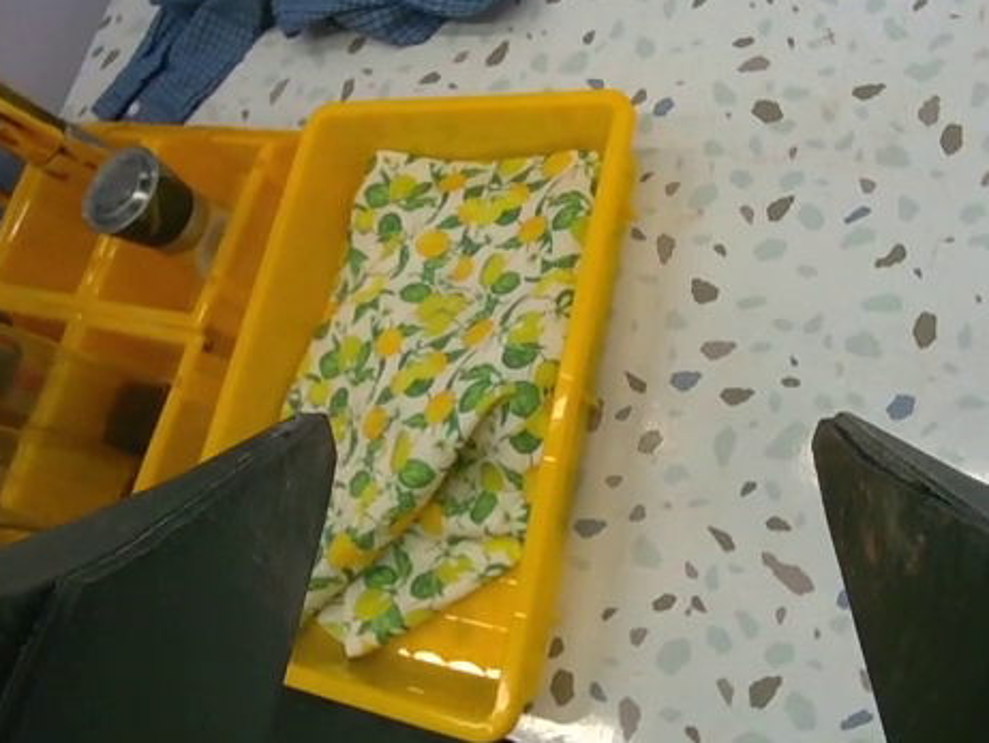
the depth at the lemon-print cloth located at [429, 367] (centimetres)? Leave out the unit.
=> 51.0
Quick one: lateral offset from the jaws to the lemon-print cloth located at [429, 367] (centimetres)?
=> 8.9 left
